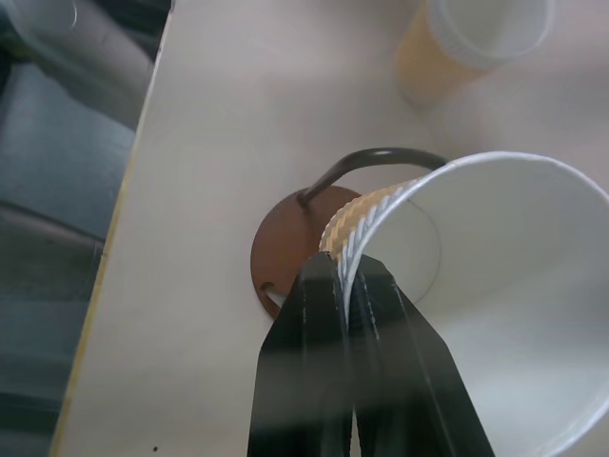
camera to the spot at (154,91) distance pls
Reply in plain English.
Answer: Roughly 9.8 inches.
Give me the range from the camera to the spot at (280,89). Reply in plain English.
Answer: The depth is 10.6 inches.
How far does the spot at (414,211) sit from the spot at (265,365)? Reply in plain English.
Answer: Straight line: 4.0 inches.
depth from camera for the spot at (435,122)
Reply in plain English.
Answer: It's 11.5 inches away.
